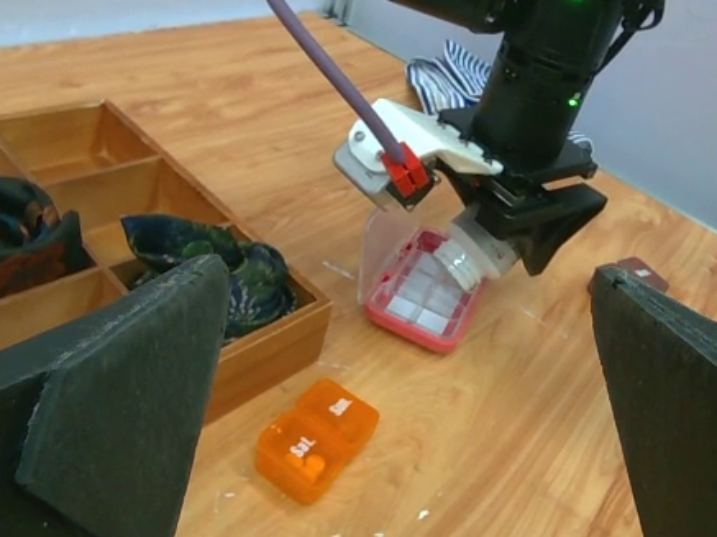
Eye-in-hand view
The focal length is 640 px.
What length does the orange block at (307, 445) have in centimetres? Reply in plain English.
Tip to tip, the orange block at (307, 445) measures about 5.7 cm.
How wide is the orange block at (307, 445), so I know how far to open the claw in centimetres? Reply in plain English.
To grasp the orange block at (307, 445), the gripper must open about 4.0 cm.
